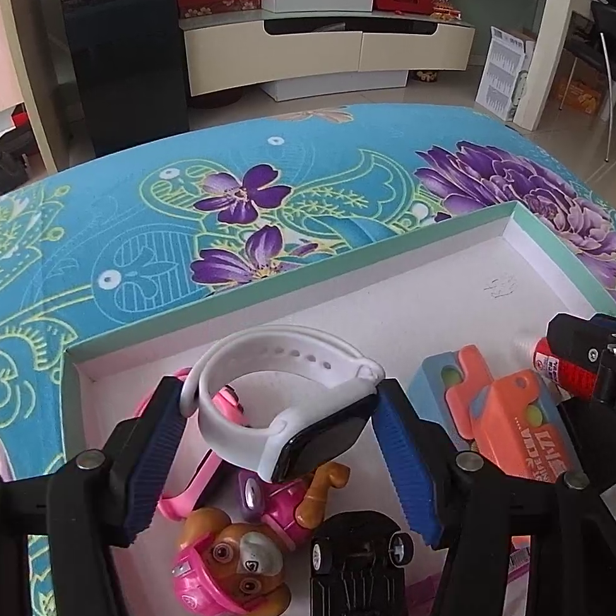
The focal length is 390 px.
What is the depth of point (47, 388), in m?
0.177
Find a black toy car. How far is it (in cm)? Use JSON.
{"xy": [360, 553], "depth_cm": 10.7}
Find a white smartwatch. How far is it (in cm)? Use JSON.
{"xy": [322, 425], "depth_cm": 9.8}
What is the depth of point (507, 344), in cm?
18.9
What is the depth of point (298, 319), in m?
0.202
